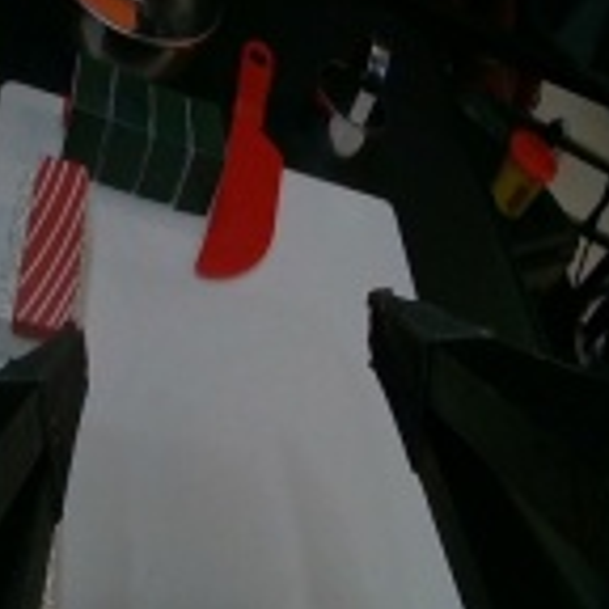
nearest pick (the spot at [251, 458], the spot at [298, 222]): the spot at [251, 458]
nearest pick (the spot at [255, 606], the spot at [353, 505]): the spot at [255, 606]
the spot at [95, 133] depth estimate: 34 cm
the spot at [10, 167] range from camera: 34 cm
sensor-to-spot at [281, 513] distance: 32 cm
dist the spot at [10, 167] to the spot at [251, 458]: 17 cm
